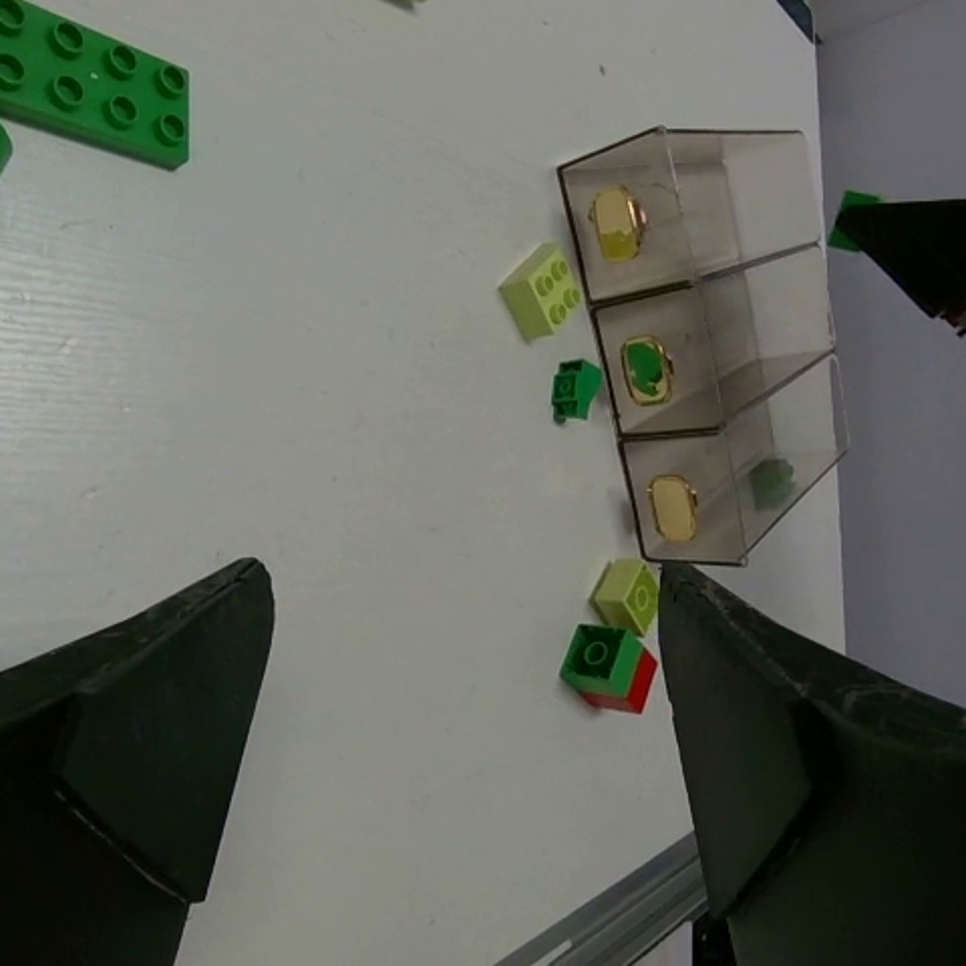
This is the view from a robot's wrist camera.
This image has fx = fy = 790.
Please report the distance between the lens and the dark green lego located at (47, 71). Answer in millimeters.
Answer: approx. 231 mm
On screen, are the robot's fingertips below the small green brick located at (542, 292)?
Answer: yes
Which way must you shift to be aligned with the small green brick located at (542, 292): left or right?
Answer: right
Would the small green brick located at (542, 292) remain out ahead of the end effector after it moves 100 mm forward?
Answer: yes
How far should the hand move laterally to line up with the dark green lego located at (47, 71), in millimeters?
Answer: left by 127 mm
